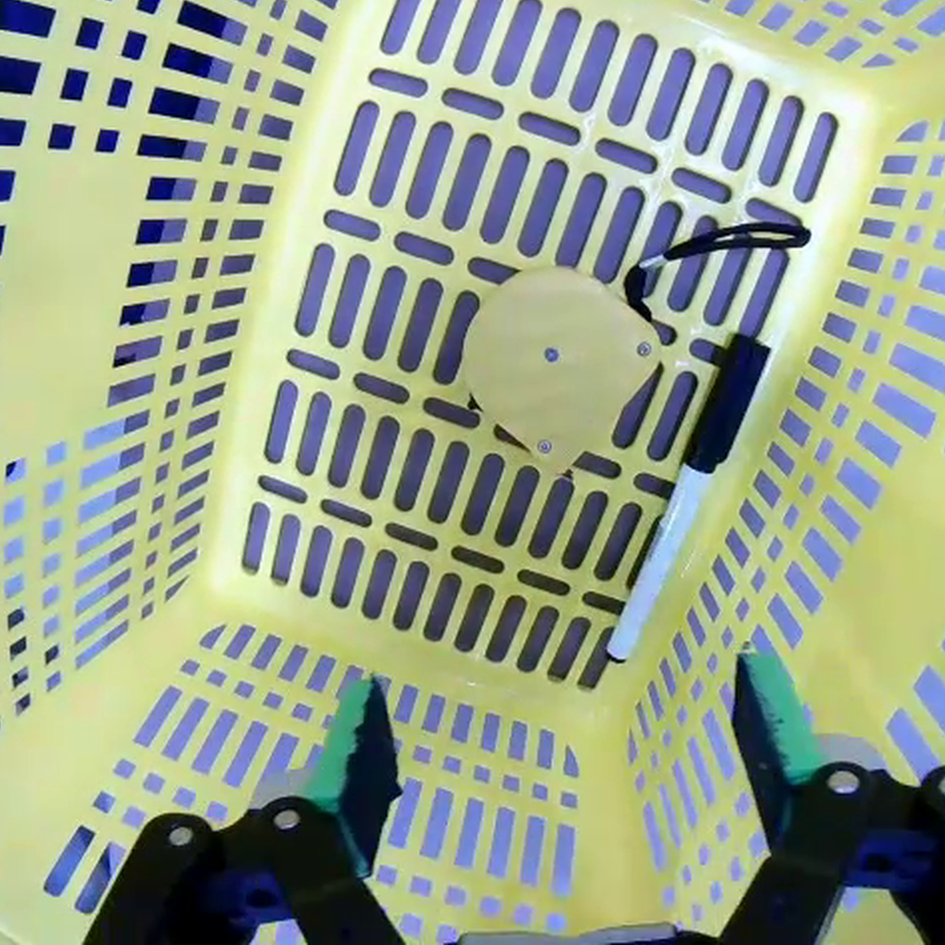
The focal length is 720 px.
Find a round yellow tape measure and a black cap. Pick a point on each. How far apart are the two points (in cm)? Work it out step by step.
Round yellow tape measure: pixel (556, 372), depth ≈ 23.3 cm
Black cap: pixel (730, 402), depth ≈ 24.4 cm
Difference in the image plane ≈ 6.2 cm
Depth difference = 24.4 - 23.3 = 1.1 cm
Distance = √(difference in the image plane² + depth difference²) = √(6.2² + 1.1²) = 6.3 cm
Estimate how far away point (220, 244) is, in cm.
20.9
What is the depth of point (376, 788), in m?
0.123
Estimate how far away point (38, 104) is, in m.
0.113
